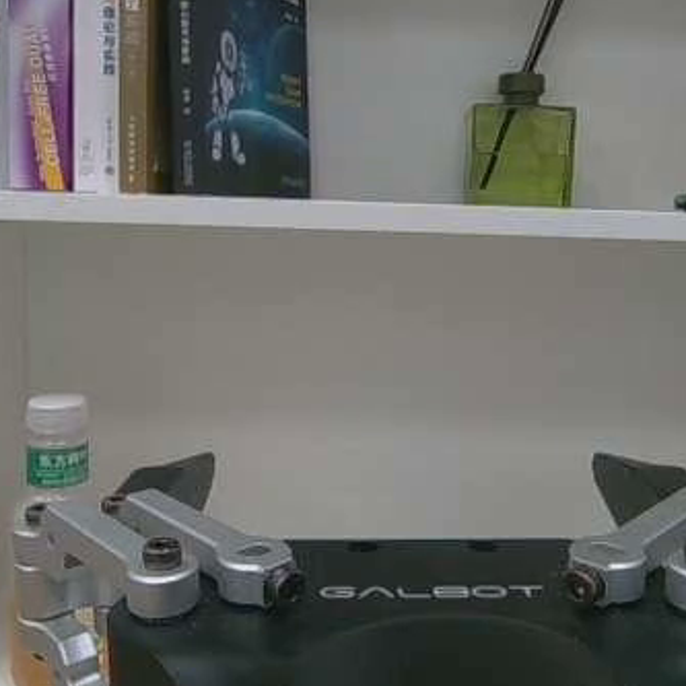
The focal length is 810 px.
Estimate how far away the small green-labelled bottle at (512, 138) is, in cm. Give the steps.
Physical size ~ 9.0 cm
Opposite edges: (470, 137), (573, 140)
Size in the image = sqrt((573 - 470)**2 + (140 - 137)**2) = 103 px
Depth = focal length * physical size / size in the image = 810 * 9.0 / 103 = 70.8 cm
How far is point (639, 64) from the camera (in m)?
0.742
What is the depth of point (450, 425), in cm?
77.0
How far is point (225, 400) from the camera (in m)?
0.761
